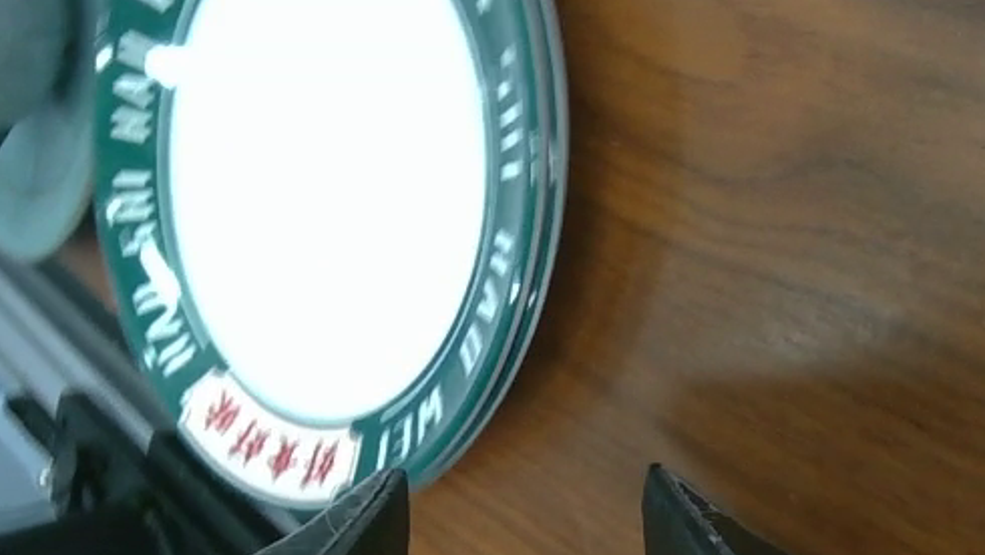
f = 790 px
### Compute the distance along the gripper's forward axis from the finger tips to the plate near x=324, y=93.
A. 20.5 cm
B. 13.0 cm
B

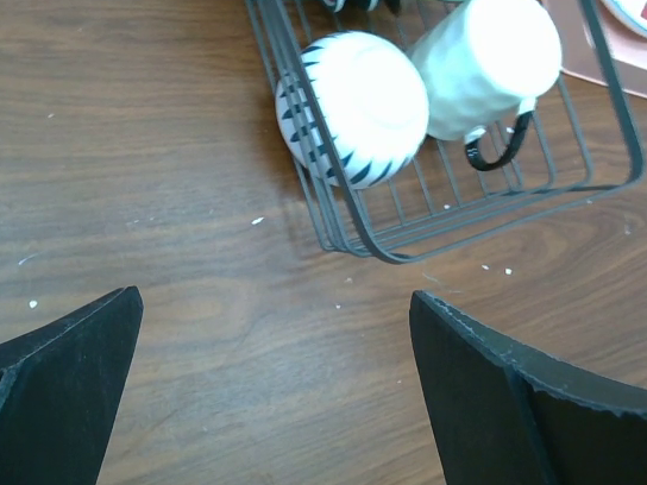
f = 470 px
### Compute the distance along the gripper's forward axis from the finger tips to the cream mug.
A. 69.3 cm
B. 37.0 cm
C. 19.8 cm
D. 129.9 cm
C

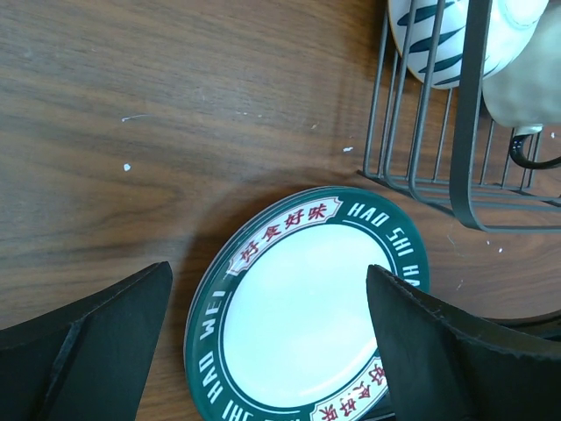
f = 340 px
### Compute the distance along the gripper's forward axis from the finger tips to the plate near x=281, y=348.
1.3 cm

